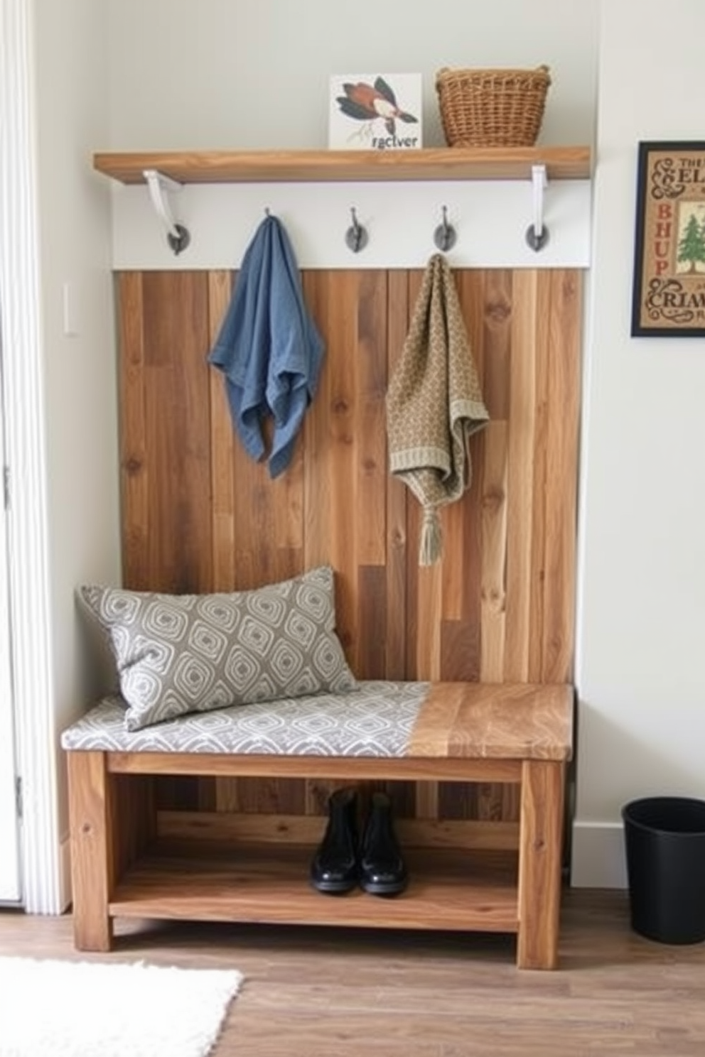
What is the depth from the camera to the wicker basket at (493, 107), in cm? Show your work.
Opposite edges: (435, 89), (549, 89)
Actual size across the view ≈ 26.1 cm
Size in pixels = 549 - 435 = 114 px
Focal length ≈ 1170 px
Distance = focal length × actual size / size in pixels = 1170 × 26.1 / 114 = 267.9 cm
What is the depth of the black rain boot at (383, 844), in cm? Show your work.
Opposite edges: (382, 792), (382, 896)
Actual size across the view ≈ 24.3 cm
Size in pixels = 896 - 792 = 104 px
Distance = focal length × actual size / size in pixels = 1170 × 24.3 / 104 = 273.4 cm
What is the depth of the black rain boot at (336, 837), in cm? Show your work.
Opposite edges: (335, 791), (335, 894)
Actual size across the view ≈ 24.7 cm
Size in pixels = 894 - 791 = 103 px
Distance = focal length × actual size / size in pixels = 1170 × 24.7 / 103 = 280.6 cm
